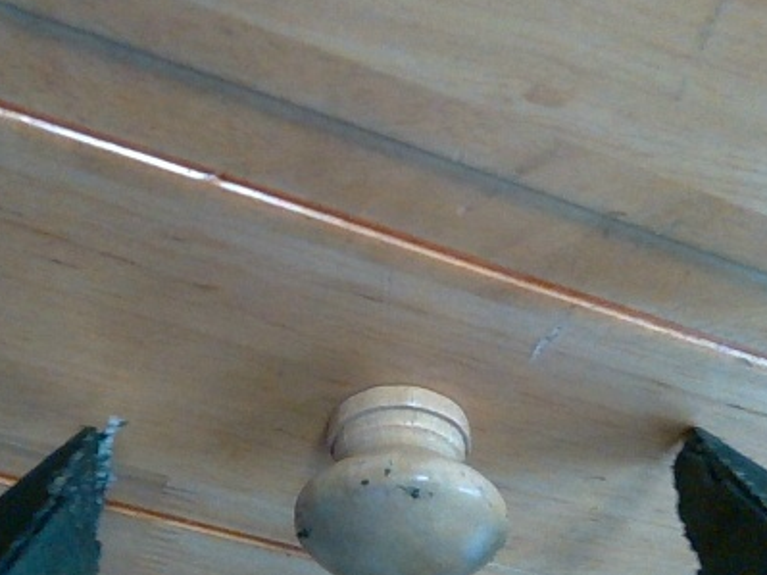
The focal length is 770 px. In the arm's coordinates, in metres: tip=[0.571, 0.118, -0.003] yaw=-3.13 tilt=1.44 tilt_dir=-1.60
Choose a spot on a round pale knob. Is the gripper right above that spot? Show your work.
Round pale knob: at (400, 518)
Going straight down, the gripper lands at: (374, 446)
Error right in the picture ≈ 0.001 m
Error up in the picture ≈ -0.014 m
Picture right, in the arm's axes = (cos(yaw), sin(yaw)) = (cos(-3.13), sin(-3.13)) = (-1.000, -0.012)
Picture up, in the arm's axes = (-sin(yaw), cos(yaw)) = (0.012, -1.000)
Move = error right * picture right + error up * picture up = 0.001 * (-1.000, -0.012) + (-0.014) * (0.012, -1.000) = (-0.001, 0.014) m
Goal = tip + move = (0.571, 0.118) + (-0.001, 0.014) = (0.570, 0.132) m
Distance to move = sqrt((-0.001)^2 + 0.014^2) = 0.014 m
Lined up (within 0.02 m)? 0.014 < 0.02, so yes
